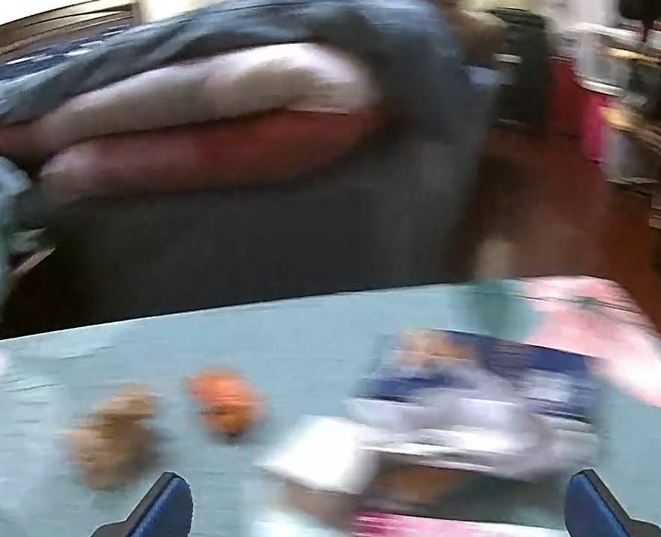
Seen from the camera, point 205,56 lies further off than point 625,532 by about forty-six centimetres.
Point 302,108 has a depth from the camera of forty-eight centimetres.
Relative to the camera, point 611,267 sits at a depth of one hundred twenty-eight centimetres.
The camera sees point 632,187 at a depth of one hundred seventy-three centimetres.
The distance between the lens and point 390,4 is forty-six centimetres.
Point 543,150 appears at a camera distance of two hundred twenty centimetres.
